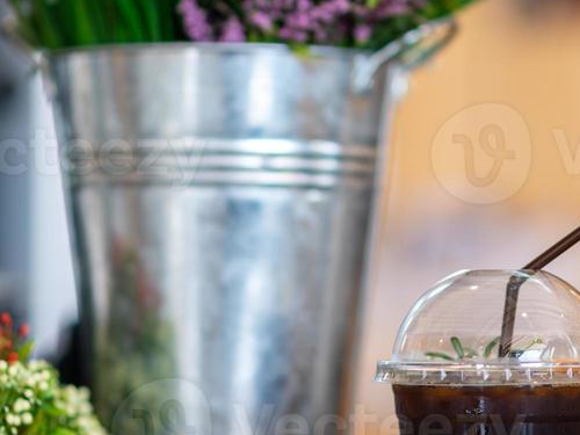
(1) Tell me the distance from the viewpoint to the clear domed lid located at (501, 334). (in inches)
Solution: around 35.3in
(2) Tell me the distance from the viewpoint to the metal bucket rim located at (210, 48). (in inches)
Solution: around 43.1in
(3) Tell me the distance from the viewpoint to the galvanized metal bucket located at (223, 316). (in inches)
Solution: around 43.1in
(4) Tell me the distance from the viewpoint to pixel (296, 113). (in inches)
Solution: around 43.7in
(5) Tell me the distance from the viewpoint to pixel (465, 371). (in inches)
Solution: around 35.0in
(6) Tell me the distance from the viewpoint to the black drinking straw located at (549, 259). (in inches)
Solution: around 36.2in
